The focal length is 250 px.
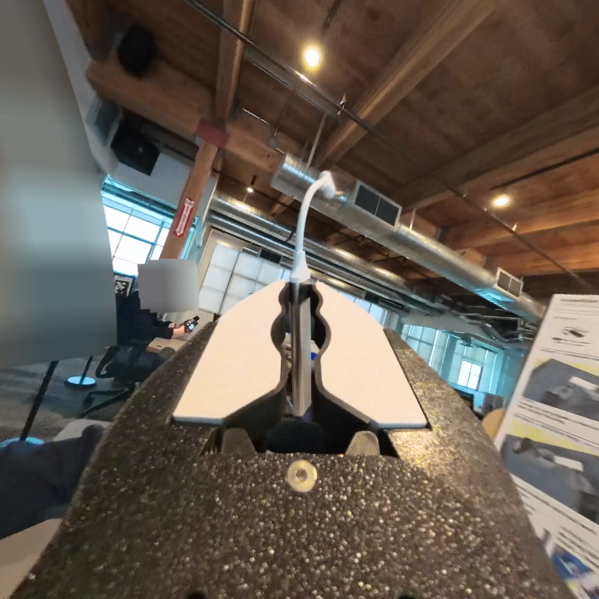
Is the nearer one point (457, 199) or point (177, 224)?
point (177, 224)

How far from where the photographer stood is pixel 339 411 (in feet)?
0.23

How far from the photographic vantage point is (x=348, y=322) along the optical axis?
0.10m

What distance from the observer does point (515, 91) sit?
6.564ft

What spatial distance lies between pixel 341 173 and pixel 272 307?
3.97 metres

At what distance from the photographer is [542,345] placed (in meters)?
0.44

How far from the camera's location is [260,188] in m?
4.75

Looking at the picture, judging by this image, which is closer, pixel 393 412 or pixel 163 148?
pixel 393 412

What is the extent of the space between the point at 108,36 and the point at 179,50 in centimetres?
67.6

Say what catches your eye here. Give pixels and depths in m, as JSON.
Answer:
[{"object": "slim grey hub", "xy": [300, 350], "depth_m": 0.130}]

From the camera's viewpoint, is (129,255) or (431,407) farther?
(129,255)

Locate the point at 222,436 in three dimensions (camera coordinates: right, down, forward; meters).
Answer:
(-0.019, 0.033, 0.061)

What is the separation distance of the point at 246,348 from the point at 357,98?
3153 mm

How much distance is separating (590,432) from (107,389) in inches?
128.00

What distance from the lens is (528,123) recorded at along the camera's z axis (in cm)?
217.7

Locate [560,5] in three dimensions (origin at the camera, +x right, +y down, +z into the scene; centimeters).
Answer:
(156.1, -175.9, 150.5)

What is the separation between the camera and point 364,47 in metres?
2.03

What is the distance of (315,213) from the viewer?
190.77 inches
